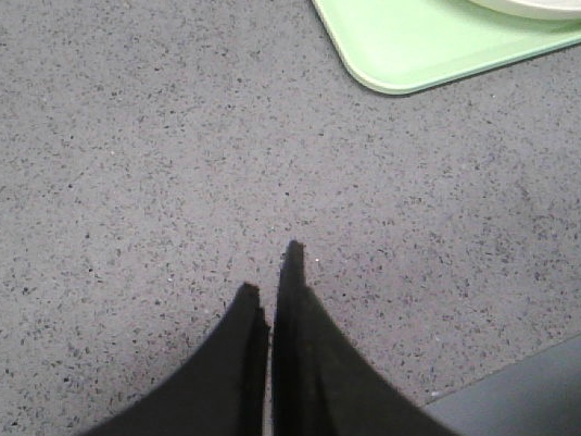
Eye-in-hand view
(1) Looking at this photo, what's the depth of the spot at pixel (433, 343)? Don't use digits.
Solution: Two hundred eighty-five millimetres
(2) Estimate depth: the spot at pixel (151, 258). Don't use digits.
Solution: Two hundred ninety millimetres
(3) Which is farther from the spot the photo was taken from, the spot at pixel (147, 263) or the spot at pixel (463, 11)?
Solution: The spot at pixel (463, 11)
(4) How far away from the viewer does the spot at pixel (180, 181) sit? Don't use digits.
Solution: Three hundred ten millimetres
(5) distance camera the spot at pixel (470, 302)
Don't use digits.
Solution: Two hundred ninety-five millimetres
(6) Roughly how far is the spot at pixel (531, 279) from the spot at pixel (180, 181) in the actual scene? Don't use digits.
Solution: Two hundred seven millimetres
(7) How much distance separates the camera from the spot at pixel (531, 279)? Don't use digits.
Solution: Three hundred three millimetres
